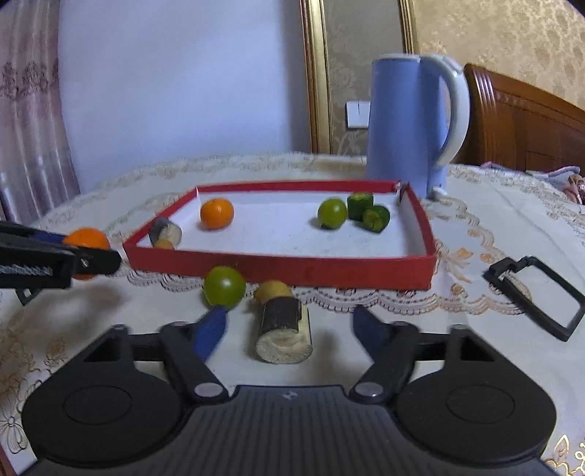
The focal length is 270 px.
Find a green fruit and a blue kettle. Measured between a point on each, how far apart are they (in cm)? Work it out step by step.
Green fruit: pixel (224, 286), depth ≈ 20.6 cm
Blue kettle: pixel (413, 144), depth ≈ 36.6 cm
Gap across the image ≈ 30.1 cm
Depth gap = 36.6 - 20.6 = 16.0 cm
Straight-line distance = √(gap across the image² + depth gap²) = √(30.1² + 16.0²) = 34.1 cm
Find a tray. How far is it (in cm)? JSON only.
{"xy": [273, 238], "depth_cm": 31.2}
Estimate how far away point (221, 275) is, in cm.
21.0
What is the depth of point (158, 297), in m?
0.23
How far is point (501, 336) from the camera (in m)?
0.15
